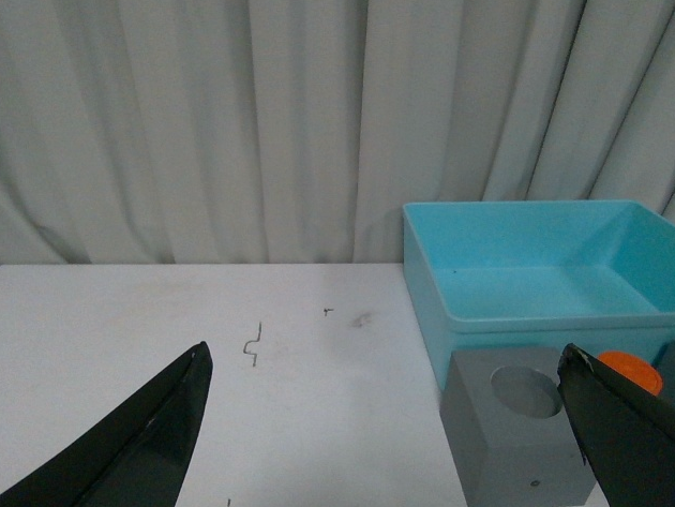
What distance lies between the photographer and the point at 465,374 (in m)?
0.33

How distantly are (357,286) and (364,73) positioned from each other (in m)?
0.26

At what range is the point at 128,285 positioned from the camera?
0.57 meters

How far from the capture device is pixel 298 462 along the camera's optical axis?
0.35 metres

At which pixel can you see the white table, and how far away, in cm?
(209, 316), 51.9 cm

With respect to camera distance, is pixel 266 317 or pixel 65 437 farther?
pixel 266 317

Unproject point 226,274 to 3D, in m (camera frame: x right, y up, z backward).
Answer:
(-0.154, -0.030, -0.596)

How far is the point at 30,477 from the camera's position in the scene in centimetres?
6.2

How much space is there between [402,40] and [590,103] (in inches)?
9.27

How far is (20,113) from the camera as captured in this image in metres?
0.49

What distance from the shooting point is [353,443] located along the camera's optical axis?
370mm

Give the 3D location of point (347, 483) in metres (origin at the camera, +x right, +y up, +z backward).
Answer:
(0.008, -0.185, -0.339)

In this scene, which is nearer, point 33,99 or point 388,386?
point 388,386

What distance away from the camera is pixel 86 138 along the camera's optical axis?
49.9cm

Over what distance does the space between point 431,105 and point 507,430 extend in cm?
35.2

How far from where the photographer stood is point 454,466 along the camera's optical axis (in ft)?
1.15

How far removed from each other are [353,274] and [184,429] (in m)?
0.51

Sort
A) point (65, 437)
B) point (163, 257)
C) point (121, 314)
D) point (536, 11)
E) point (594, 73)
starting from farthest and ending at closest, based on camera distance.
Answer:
point (163, 257) → point (121, 314) → point (594, 73) → point (536, 11) → point (65, 437)
